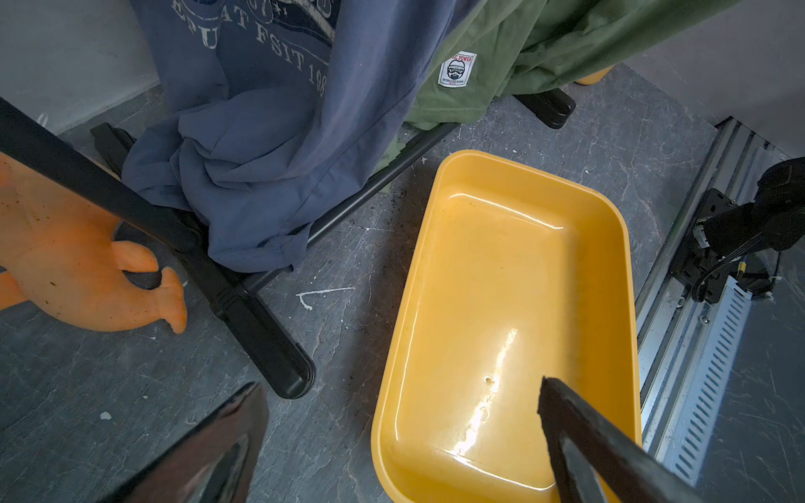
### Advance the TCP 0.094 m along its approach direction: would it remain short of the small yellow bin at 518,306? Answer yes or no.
yes

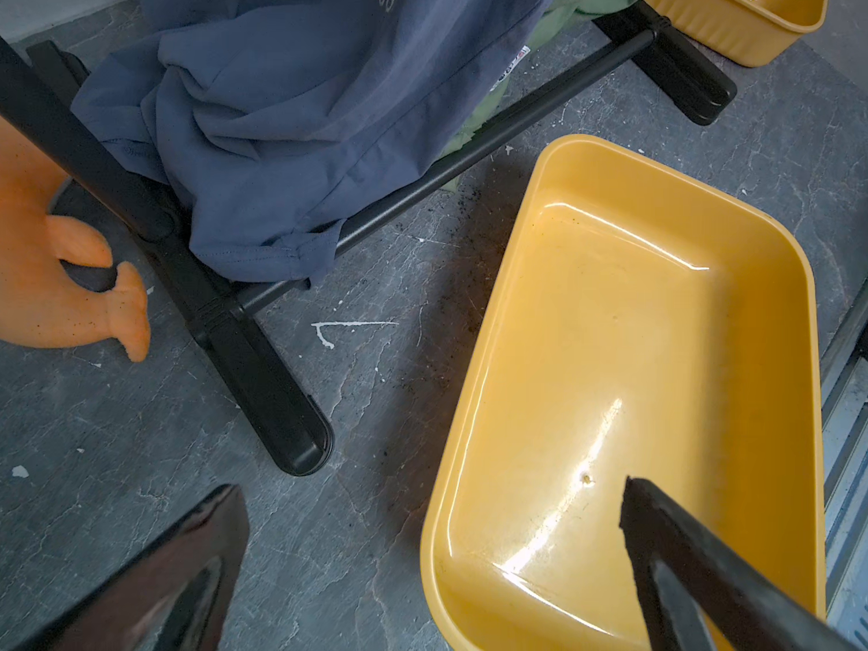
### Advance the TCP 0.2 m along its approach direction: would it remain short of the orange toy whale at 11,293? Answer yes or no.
no

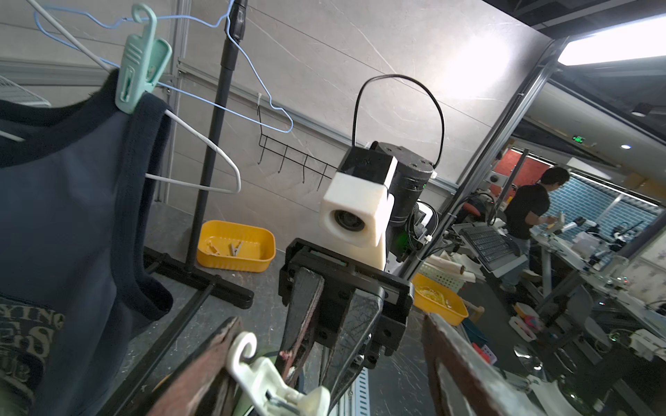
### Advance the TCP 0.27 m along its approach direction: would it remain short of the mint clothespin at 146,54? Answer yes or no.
no

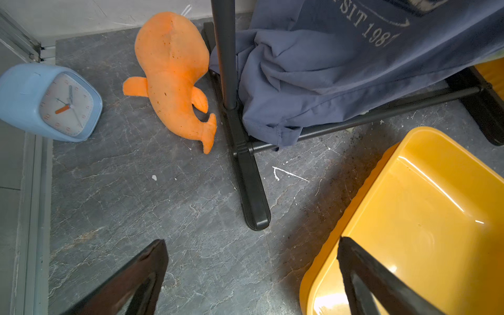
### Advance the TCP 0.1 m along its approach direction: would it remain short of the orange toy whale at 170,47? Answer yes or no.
yes

